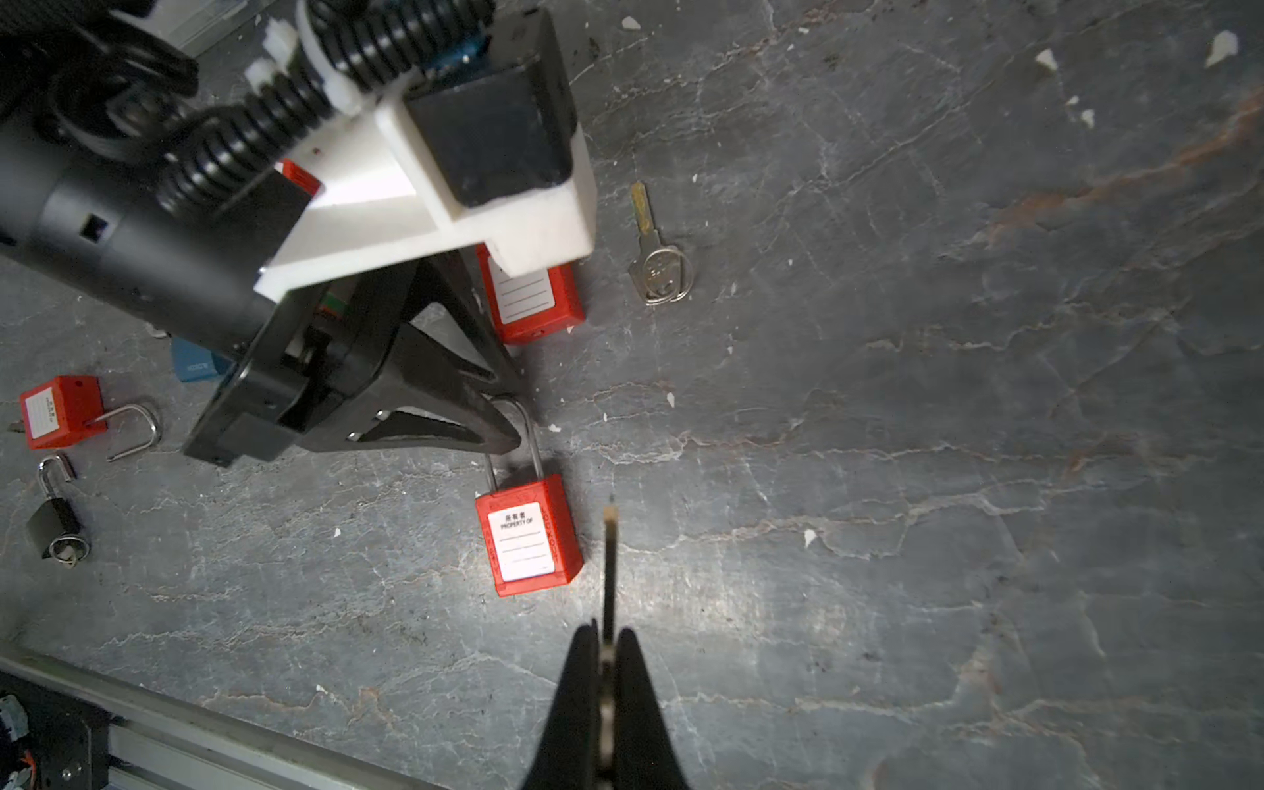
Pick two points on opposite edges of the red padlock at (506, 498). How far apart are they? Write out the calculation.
Real size ≈ 4.1 cm
Opposite edges: (476, 506), (561, 485)
Size in pixels = √((561 − 476)² + (506 − 485)²) = 88 px
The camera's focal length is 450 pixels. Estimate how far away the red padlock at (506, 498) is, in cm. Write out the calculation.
Depth = focal length × real size / size in pixels = 450 × 4.1 / 88 = 21.0 cm
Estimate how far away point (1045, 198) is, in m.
0.162
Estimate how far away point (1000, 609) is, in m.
0.169
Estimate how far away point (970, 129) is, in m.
0.168
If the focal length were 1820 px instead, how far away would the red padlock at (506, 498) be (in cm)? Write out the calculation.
Depth = focal length × real size / size in pixels = 1820 × 4.1 / 88 = 84.8 cm
